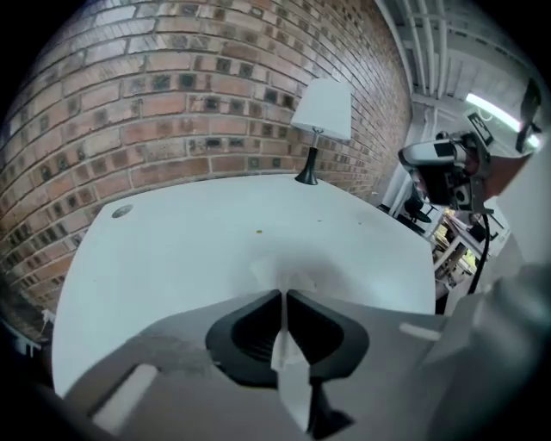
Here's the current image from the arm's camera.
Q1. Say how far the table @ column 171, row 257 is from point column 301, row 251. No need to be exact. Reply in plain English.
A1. Measured point to point, the table @ column 171, row 257 and point column 301, row 251 are 19cm apart.

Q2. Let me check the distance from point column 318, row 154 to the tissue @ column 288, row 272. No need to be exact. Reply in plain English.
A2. Measured point to point, point column 318, row 154 and the tissue @ column 288, row 272 are 65cm apart.

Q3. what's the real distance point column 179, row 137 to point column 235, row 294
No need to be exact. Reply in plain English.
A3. From point column 179, row 137 to point column 235, row 294 it is 40cm.

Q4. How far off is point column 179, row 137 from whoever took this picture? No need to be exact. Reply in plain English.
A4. Point column 179, row 137 has a depth from the camera of 26cm.

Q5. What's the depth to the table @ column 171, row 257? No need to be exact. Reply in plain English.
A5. The table @ column 171, row 257 sits 14cm from the camera.

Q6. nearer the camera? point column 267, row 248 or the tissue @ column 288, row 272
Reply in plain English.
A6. From the camera's viewpoint, the closer of point column 267, row 248 and the tissue @ column 288, row 272 is the tissue @ column 288, row 272.

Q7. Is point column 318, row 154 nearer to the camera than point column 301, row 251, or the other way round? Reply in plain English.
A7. Weighing point column 301, row 251 against point column 318, row 154 for camera distance, the nearer is point column 301, row 251.

